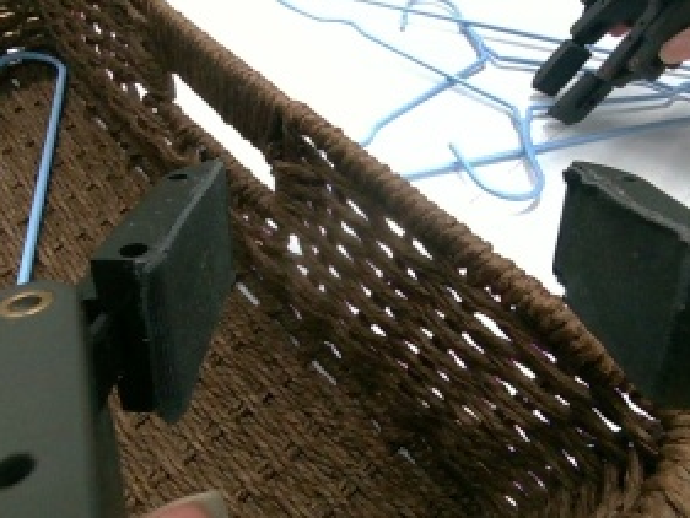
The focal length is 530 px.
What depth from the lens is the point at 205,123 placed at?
1.083 feet

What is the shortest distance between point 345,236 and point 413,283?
0.032 meters

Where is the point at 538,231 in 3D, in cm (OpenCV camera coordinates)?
(11.4, -1.6, 30.9)

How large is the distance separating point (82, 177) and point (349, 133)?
158mm

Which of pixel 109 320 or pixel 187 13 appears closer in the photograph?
pixel 109 320

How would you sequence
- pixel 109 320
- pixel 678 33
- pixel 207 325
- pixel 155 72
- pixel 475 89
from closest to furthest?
pixel 109 320 → pixel 207 325 → pixel 155 72 → pixel 678 33 → pixel 475 89

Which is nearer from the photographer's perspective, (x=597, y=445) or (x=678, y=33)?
(x=597, y=445)

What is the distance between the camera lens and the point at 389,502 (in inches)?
8.18

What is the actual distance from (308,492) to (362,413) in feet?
0.128

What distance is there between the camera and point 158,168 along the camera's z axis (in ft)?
0.937

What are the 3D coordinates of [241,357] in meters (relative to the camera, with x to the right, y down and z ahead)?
(-0.045, 0.043, 0.237)

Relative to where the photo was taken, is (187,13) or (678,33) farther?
(187,13)

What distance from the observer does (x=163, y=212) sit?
0.089 meters

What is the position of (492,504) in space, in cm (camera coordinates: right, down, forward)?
(5.4, 9.0, 19.4)

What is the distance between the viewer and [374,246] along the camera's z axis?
175 mm

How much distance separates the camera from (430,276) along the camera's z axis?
0.159m

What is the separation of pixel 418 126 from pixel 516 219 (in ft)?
0.305

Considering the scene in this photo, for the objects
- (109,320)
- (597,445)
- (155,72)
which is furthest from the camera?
(155,72)

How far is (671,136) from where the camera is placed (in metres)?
0.381

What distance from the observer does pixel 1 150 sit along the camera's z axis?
29.2 cm

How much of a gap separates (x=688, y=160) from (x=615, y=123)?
0.056 meters

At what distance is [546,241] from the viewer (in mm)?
306

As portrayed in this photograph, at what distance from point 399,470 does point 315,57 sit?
0.291 m
